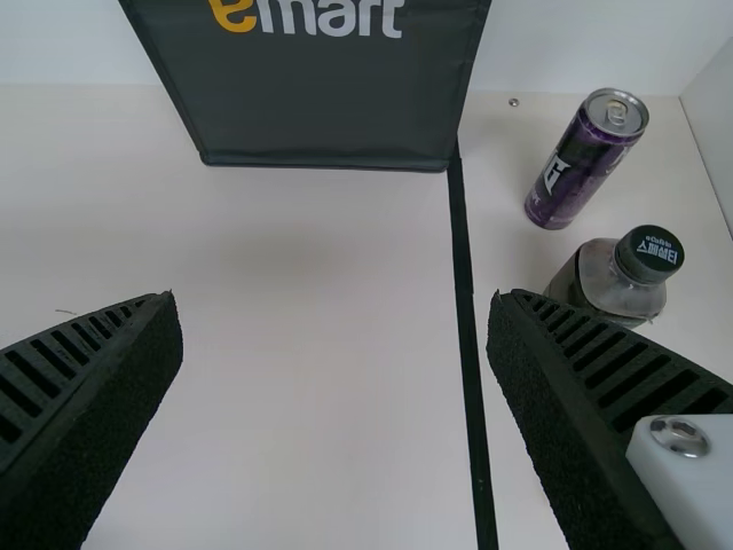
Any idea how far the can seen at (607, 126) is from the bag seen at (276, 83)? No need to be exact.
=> 30 cm
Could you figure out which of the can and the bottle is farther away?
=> the can
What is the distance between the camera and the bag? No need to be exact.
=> 42 cm
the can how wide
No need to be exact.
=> 5 cm
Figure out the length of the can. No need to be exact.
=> 16 cm
